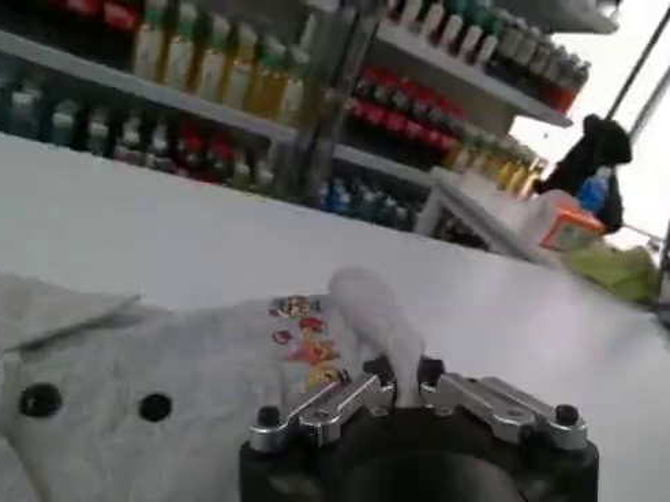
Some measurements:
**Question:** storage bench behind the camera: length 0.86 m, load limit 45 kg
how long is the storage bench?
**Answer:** the storage bench is 0.86 m long.

**Question:** Checking: how far is pixel (225, 104) from my camera right now (cm)? Return JSON.
**Answer:** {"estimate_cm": 123.4}

**Question:** From the camera's viewpoint, is pixel (554, 68) closer in than pixel (66, 400)? Return JSON.
**Answer:** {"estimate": false}

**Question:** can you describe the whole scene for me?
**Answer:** a gripper is pinching part of a grey piece of fabric that's lying on a white surface, with a colourful print and two dark round spots visible on it. behind it are shelves lined with rows of bottles in different colours. bright light comes in on the right, where a few more items sit.

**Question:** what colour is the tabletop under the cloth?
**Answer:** the tabletop is white.

**Question:** For the grey shirt at (143, 375) and pixel (157, 113), whose distance to the camera is larger? Return JSON.
**Answer:** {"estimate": "pixel (157, 113)"}

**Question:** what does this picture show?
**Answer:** a robot-style gripper holding a bit of grey fabric on a white table, with shelves of bottles in the background.

